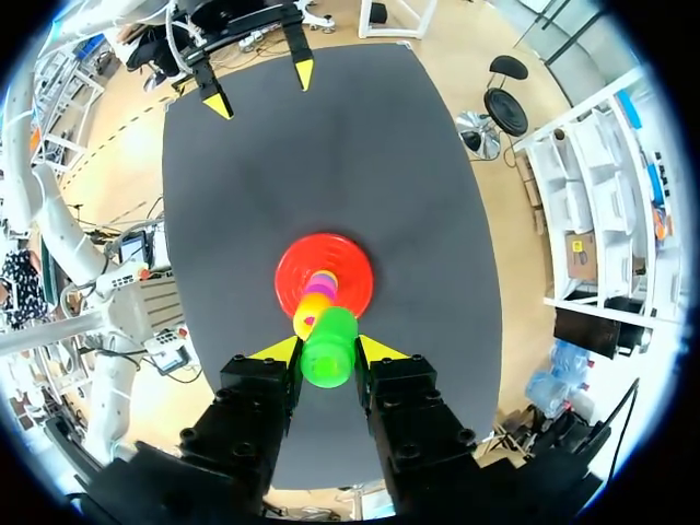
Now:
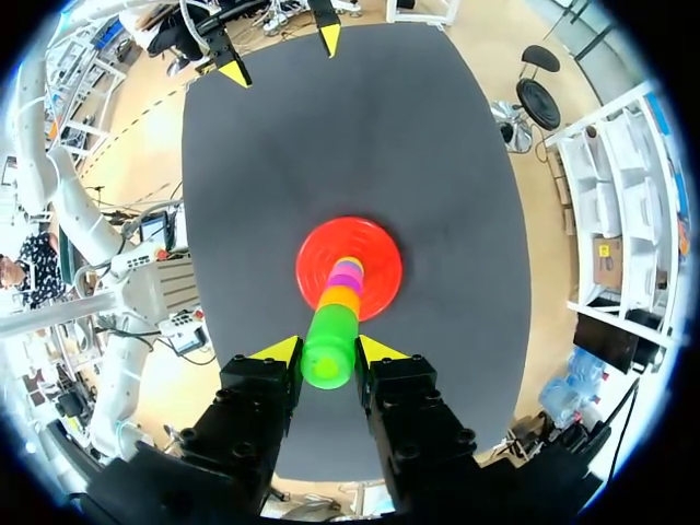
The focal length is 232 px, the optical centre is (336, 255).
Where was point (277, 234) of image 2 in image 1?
[255, 252]
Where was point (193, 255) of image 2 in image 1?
[175, 274]
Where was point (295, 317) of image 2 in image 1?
[275, 328]
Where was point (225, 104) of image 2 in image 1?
[204, 126]
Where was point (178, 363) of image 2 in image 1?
[164, 382]
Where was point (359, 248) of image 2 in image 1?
[332, 262]
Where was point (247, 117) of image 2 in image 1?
[225, 140]
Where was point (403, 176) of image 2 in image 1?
[371, 194]
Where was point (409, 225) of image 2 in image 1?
[378, 239]
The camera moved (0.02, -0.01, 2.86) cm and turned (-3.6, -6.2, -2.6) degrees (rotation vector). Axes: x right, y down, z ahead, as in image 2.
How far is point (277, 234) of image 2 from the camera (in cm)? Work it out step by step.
In image 1: (255, 252)
Lens distortion: small
With the camera's turn undone = (255, 252) rotated by (3.6, 6.2, 2.6) degrees = (283, 235)
Shift in x = 283 − 277 = 6 px, too small to triangulate
Depth ≈ 39.0 cm
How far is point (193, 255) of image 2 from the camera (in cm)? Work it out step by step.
In image 1: (175, 274)
Lens distortion: too large to triangulate
Depth ≈ 41.1 cm
